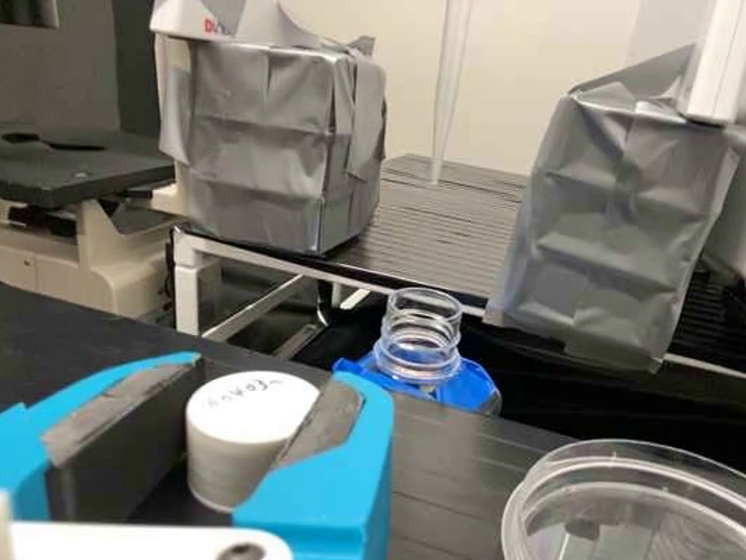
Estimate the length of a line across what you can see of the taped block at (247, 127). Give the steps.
True size ≈ 14.0 cm
Opposite edges: (161, 127), (386, 127)
Size in the image = 386 - 161 = 225 px
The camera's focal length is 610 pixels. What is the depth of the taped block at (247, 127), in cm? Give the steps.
Depth = focal length * true size / size in the image = 610 * 14.0 / 225 = 38.0 cm
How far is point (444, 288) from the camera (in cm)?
36.3
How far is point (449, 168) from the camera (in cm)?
76.5
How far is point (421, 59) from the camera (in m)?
0.80
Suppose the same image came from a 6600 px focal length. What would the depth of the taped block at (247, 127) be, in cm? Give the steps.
Depth = focal length * true size / size in the image = 6600 * 14.0 / 225 = 410.7 cm
